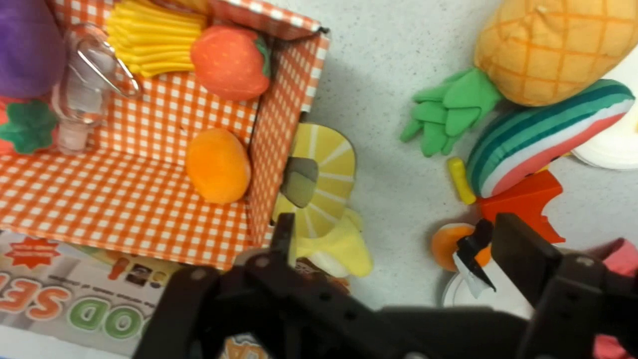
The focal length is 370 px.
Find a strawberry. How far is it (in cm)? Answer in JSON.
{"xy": [230, 62], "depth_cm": 23.4}
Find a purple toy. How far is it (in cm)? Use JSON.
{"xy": [29, 47], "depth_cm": 22.3}
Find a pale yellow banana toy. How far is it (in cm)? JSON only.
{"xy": [347, 247], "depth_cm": 31.3}
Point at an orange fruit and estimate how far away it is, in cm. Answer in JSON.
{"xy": [218, 167], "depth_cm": 27.8}
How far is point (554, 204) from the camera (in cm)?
38.3
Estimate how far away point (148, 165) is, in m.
0.311
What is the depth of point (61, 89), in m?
0.270
